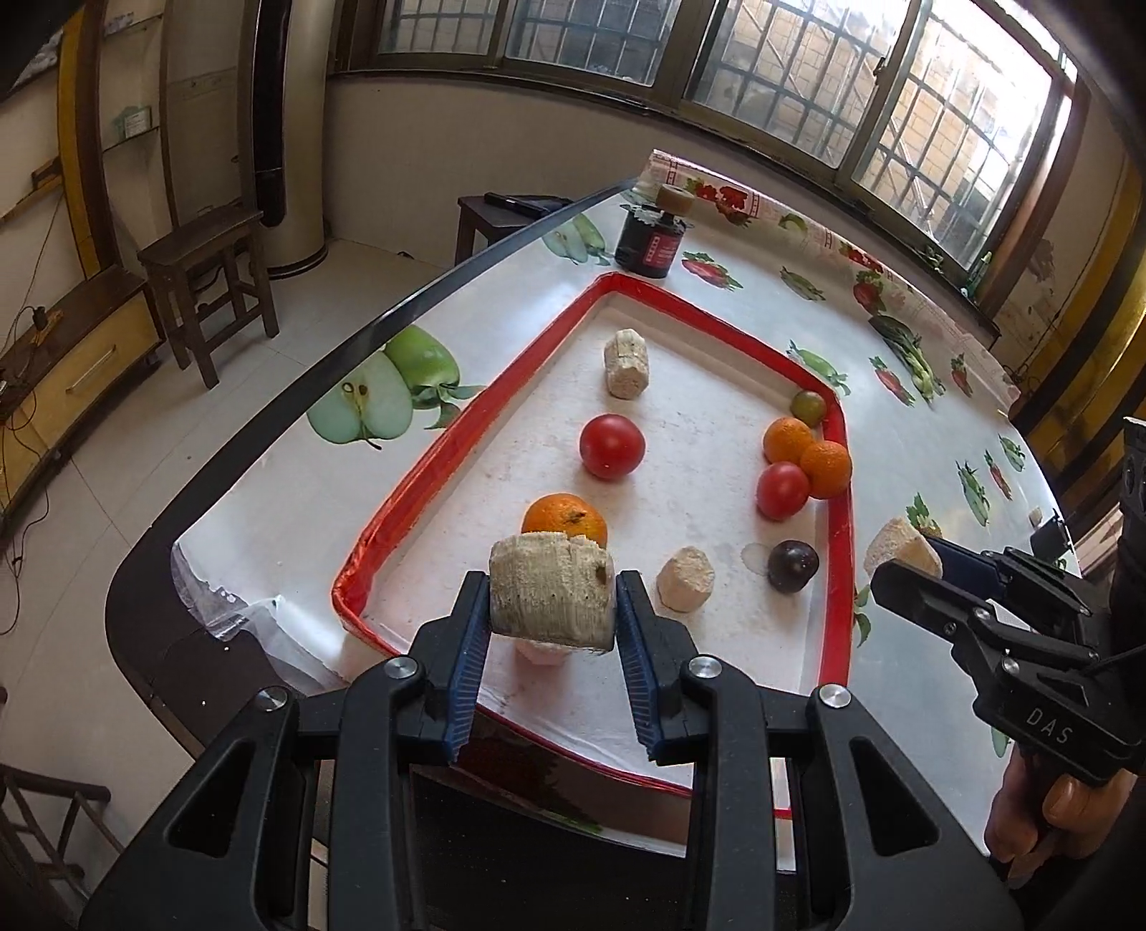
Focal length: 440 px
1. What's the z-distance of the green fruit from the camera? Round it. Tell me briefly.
Around 11 inches.
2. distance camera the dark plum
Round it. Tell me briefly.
I'd say 7 inches.
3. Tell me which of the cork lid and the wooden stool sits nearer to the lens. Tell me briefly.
The closer one is the cork lid.
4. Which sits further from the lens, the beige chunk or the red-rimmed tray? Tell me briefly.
I'd go with the red-rimmed tray.
